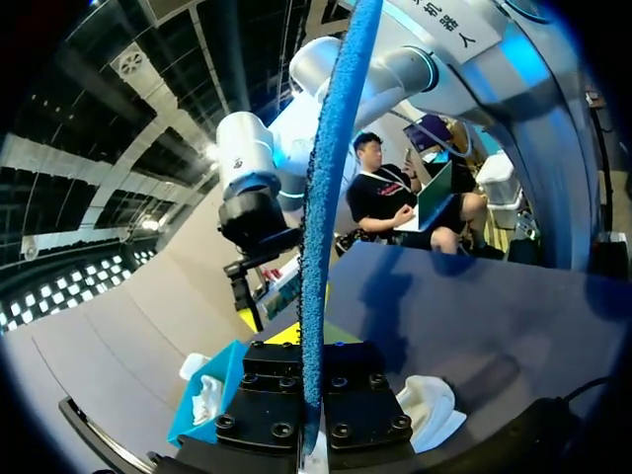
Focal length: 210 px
The insole seen at (330, 197) sits 0.052 m from the camera.
In camera coordinates, point (394, 388) has a depth of 0.285 m.
In this image, the depth of point (468, 116) is roughly 0.337 m.
The camera sees point (176, 347) at a depth of 1.813 m.
A string stretched from the insole seen at (330, 197) to point (394, 388) would measure 0.385 m.
From the lens, point (251, 205) is about 0.209 m away.
Point (411, 307) lies at roughly 0.432 m from the camera.
Measured from the camera, point (264, 391) is 0.062 m away.
